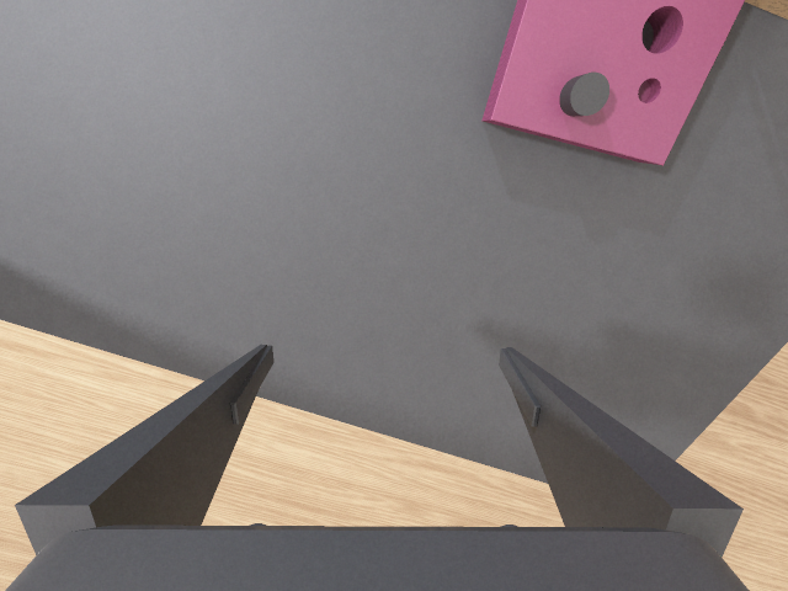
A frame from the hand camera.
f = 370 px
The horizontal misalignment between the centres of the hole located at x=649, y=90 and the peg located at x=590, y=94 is 40 mm.
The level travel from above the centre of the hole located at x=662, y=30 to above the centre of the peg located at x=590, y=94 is 50 mm.
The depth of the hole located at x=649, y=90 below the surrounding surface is 9 mm.
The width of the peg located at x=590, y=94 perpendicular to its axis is 20 mm.
